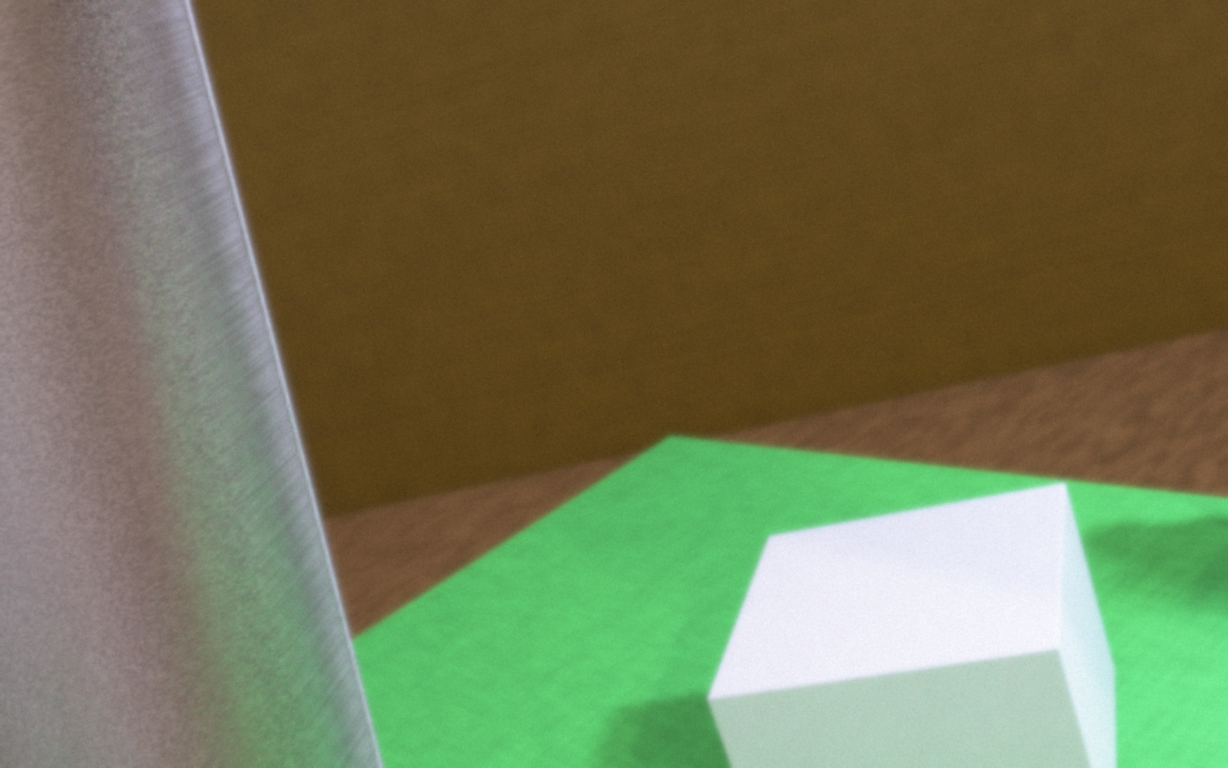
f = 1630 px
What is the distance between the camera and the box at pixel <923, 644>?
a: 62.0 cm b: 28.9 cm
Answer: a
What is the distance between the camera and the spot at <721, 704>?
a: 63.6 cm b: 29.6 cm
Answer: a
What is the distance between the camera and the spot at <53, 320>?
a: 10.1 cm b: 5.0 cm c: 41.5 cm d: 20.4 cm
Answer: d
What is the distance between the camera and the spot at <149, 119>?
a: 98.9 cm b: 21.2 cm c: 45.8 cm d: 9.8 cm
Answer: b
What is the distance between the camera and the spot at <35, 89>?
a: 19.9 cm b: 29.9 cm
Answer: a
What is the distance between the camera and the spot at <1075, 670>?
a: 128.4 cm b: 14.4 cm c: 61.9 cm d: 29.8 cm
Answer: c
Seen from the camera, which is farther off, the spot at <704, 717> or the spot at <194, 0>?
a: the spot at <704, 717> b: the spot at <194, 0>
Answer: b
Length of the straight line joining the box at pixel <923, 644> and the spot at <35, 89>?
a: 48.1 cm b: 171.3 cm c: 90.7 cm d: 323.3 cm
Answer: a
